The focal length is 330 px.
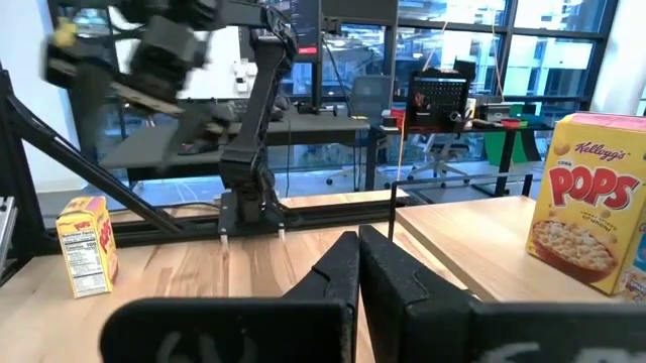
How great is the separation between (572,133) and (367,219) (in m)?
0.475

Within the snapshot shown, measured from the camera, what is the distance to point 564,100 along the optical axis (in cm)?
416.6

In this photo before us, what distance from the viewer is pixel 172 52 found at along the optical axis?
33.0 centimetres

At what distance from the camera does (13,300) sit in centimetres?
44.0

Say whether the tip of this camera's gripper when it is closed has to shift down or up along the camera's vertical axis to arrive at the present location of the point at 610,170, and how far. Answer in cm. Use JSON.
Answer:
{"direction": "up", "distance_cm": 2.5}

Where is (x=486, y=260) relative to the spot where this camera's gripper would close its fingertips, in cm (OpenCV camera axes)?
(12.9, 5.3, 18.2)

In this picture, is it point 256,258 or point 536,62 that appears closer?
point 256,258

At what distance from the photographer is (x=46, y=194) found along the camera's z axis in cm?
271.4

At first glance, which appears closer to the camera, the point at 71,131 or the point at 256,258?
the point at 256,258

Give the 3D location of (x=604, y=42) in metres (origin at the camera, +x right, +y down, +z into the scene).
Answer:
(3.385, -1.700, 4.003)

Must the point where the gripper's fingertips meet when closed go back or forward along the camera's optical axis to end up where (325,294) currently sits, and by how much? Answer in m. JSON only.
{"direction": "back", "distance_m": 0.048}

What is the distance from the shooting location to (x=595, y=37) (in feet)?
13.323

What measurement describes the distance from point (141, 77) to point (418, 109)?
224.0 centimetres

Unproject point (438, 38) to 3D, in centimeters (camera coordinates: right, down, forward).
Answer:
(122.9, -160.4, 368.6)

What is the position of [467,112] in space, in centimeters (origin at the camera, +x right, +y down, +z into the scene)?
(104.1, -51.3, 246.4)

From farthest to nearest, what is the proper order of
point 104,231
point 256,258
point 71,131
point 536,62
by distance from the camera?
point 536,62, point 71,131, point 256,258, point 104,231

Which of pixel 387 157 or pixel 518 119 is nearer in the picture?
pixel 518 119

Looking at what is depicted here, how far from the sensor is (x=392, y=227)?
1.377 feet

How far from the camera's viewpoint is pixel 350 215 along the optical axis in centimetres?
70.9

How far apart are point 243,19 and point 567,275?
1.759ft

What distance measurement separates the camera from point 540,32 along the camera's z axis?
3.940 meters

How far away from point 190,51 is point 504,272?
1.199 feet

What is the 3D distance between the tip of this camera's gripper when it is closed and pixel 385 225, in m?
0.597

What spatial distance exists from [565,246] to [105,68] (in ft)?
1.482

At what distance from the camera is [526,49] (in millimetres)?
3973

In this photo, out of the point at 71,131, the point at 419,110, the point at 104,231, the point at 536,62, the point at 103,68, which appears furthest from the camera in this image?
the point at 536,62

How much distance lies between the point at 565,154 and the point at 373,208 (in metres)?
0.497
